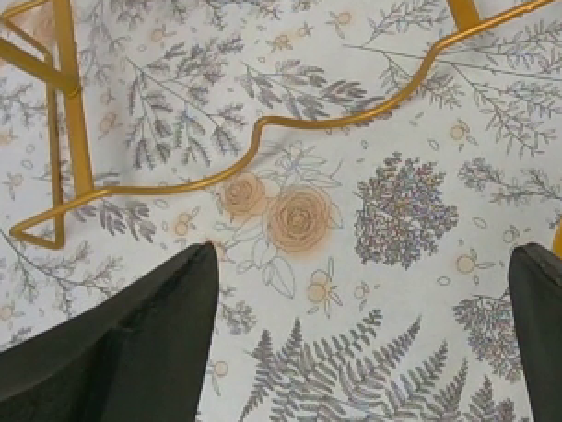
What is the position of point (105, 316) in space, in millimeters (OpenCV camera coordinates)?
(-25, 15, 108)

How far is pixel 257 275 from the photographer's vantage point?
0.410 m

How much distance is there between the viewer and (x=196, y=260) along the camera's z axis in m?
0.136

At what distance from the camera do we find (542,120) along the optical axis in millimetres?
363

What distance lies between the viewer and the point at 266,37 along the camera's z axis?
45.5 cm

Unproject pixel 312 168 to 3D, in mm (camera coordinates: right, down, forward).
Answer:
(19, -25, 414)

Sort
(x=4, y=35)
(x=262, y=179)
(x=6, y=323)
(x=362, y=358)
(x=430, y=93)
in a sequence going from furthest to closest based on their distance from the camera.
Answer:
(x=4, y=35) → (x=6, y=323) → (x=262, y=179) → (x=430, y=93) → (x=362, y=358)

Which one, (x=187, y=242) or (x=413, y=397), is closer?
(x=413, y=397)

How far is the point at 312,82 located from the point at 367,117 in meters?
0.048

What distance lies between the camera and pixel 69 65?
1.473ft

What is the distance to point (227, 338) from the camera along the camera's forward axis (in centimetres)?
40.7

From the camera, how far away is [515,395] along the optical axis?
0.333m

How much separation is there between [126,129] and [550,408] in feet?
1.314

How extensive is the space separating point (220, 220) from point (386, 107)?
0.386 feet

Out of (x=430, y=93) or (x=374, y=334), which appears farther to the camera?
(x=430, y=93)

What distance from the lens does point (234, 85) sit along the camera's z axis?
0.454 metres

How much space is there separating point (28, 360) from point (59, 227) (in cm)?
40.0

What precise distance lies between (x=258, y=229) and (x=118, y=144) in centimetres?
12.4

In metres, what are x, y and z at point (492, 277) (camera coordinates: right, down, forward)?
(0.105, 0.033, 0.352)

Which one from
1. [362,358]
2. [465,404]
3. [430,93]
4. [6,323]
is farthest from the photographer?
[6,323]

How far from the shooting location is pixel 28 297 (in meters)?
0.474
